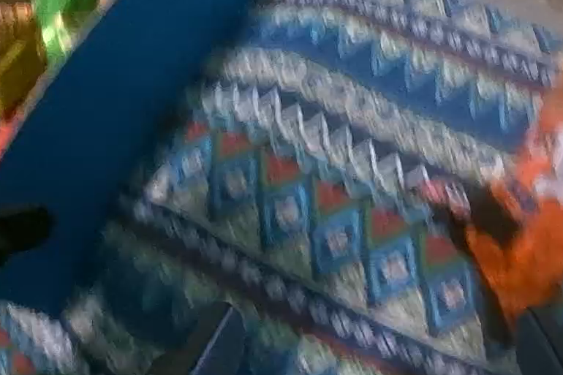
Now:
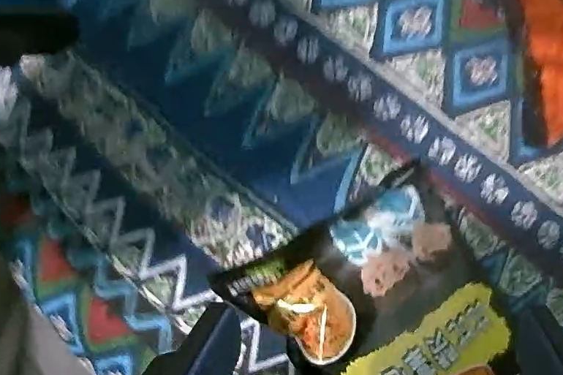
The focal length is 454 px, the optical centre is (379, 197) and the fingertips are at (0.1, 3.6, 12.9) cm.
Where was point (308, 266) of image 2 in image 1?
out of view
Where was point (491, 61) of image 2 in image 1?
[457, 282]
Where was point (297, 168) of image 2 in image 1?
out of view
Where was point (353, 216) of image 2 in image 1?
out of view
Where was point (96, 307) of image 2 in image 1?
out of view
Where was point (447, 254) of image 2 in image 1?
out of view
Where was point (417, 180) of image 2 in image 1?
out of view
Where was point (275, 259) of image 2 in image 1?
out of view
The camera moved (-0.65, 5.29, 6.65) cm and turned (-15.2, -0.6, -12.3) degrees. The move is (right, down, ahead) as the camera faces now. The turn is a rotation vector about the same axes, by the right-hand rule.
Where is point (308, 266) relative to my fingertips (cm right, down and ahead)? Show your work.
In image 1: out of view, so can't triangulate
Estimated depth ≈ 13.9 cm
Right of the camera = (x − centre x) × depth / focal length = (308 − 379) × 13.9 / 454 = -2.2 cm
Down from the camera = (y − centre y) × depth / focal length = (266 − 197) × 13.9 / 454 = 2.1 cm
Offset = (right, down, depth) − fingertips = (-2.2, 2.1, 13.9) − (0.1, 3.6, 12.9) = (-2.3, -1.5, 1.0) cm
Would closing now pinch that exact spot? maybe
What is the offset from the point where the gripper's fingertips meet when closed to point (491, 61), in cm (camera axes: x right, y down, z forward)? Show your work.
In image 1: (457, 282)
Lens distortion: too large to triangulate
Estimated depth ≈ 19.3 cm
Right of the camera ≈ 5.1 cm
Down from the camera ≈ -6.2 cm
Offset = (right, down, depth) − fingertips = (5.1, -6.2, 19.3) − (0.1, 3.6, 12.9) = (5.0, -9.8, 6.4) cm
Would closing now pinch that exact spot? no
